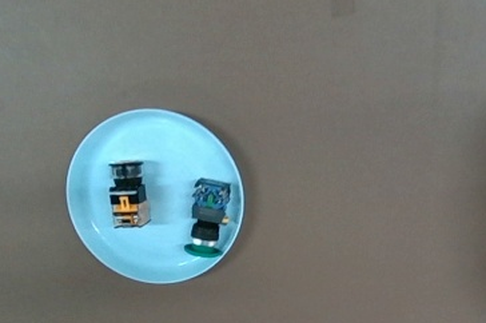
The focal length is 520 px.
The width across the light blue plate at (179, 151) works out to 18.5cm.
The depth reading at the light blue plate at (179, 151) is 53.9cm.
